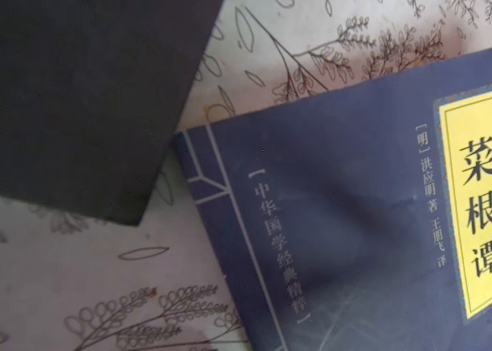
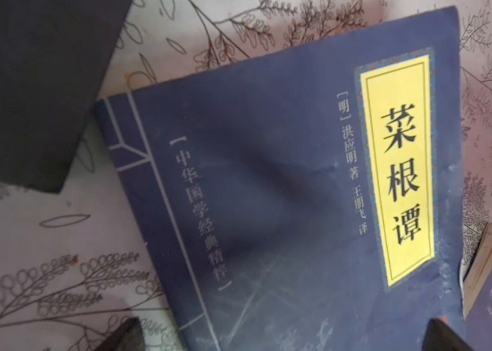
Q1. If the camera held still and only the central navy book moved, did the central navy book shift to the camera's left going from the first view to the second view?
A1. yes

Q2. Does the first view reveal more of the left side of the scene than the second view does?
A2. yes

